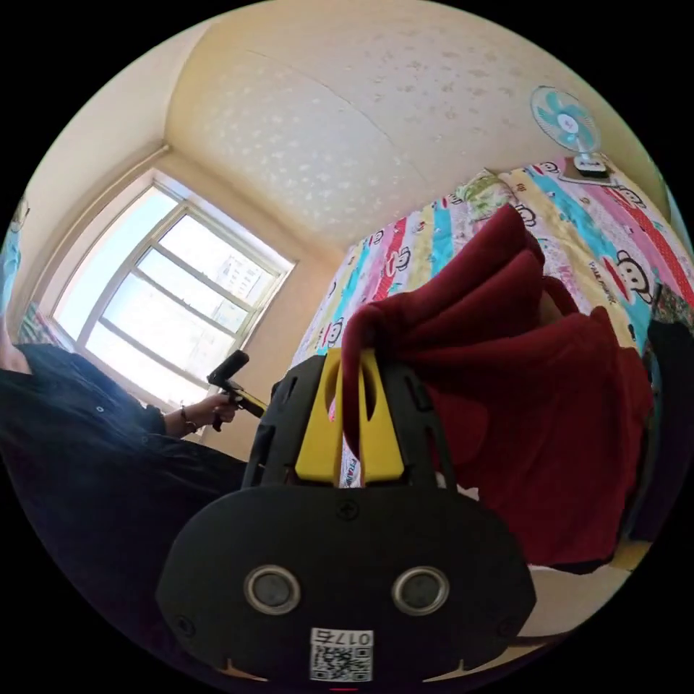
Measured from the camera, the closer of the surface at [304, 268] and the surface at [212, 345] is the surface at [212, 345].
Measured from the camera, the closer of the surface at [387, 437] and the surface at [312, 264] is the surface at [387, 437].
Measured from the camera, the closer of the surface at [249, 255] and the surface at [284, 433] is the surface at [284, 433].
